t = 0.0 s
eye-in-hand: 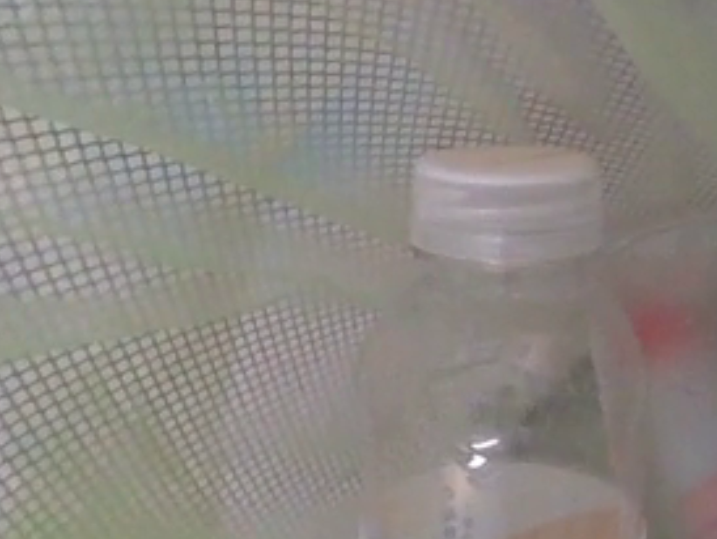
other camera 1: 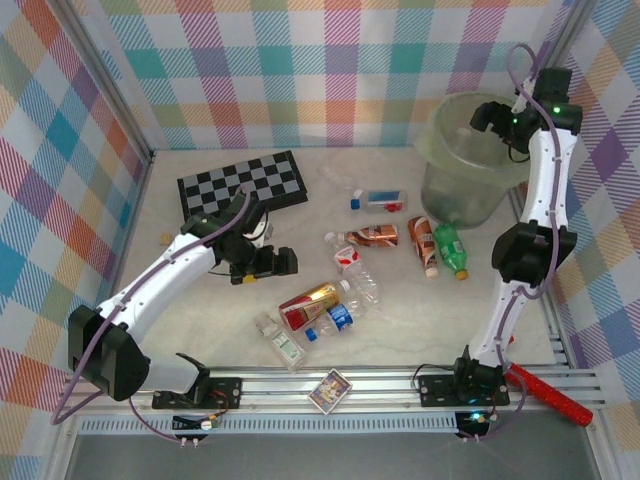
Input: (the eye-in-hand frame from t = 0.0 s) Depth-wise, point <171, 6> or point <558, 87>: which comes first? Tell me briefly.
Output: Should be point <171, 6>.
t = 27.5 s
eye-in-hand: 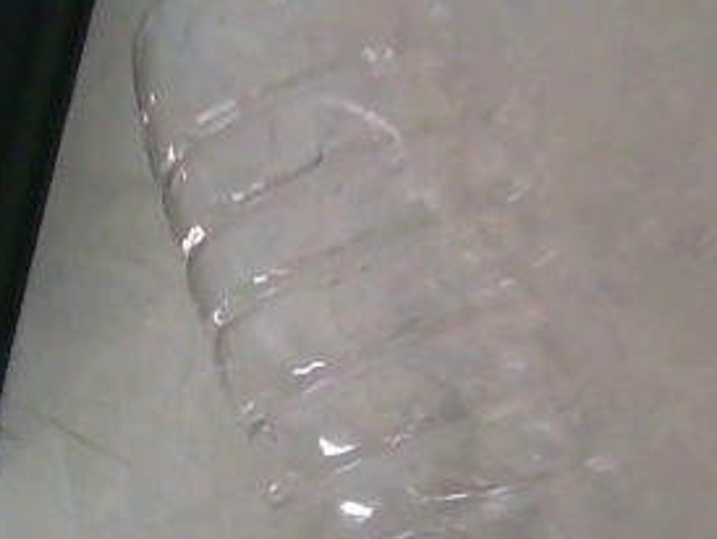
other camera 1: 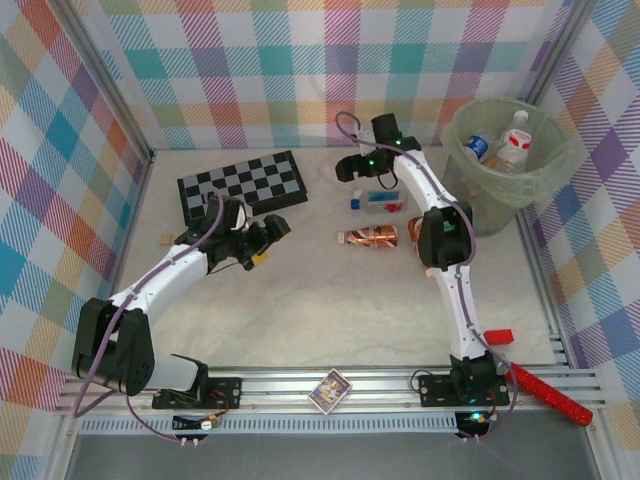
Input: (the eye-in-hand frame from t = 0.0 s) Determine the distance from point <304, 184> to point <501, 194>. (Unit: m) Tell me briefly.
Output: Close to 0.040 meters.
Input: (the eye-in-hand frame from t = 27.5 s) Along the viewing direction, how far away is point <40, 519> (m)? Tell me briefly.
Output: Approximately 0.210 meters.
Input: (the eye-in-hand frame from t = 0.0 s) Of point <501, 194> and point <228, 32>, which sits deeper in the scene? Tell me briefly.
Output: Point <501, 194> is farther.
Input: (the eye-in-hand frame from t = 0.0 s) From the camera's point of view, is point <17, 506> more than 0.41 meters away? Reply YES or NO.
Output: NO
